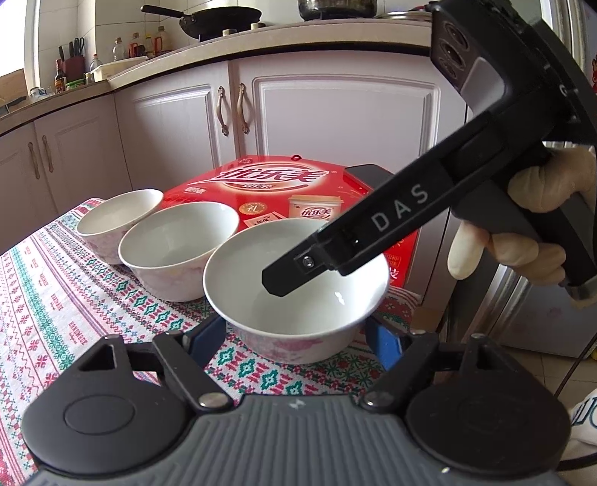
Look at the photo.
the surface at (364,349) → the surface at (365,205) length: 123 millimeters.
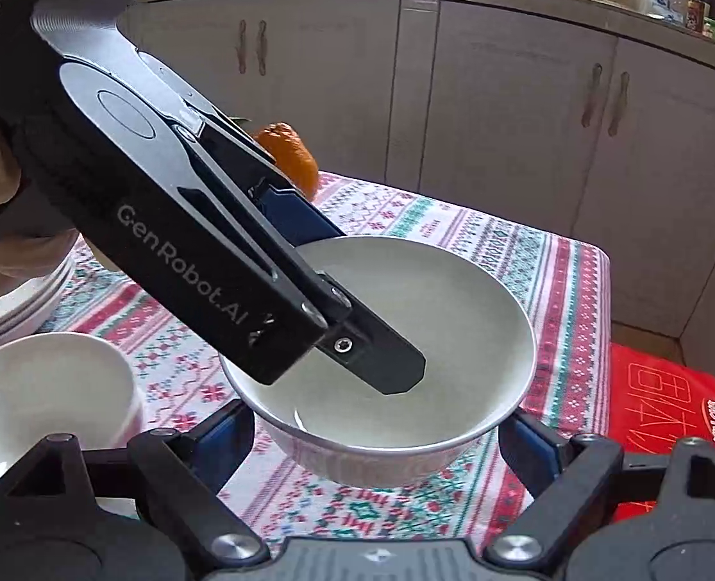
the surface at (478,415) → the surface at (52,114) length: 146 millimeters.
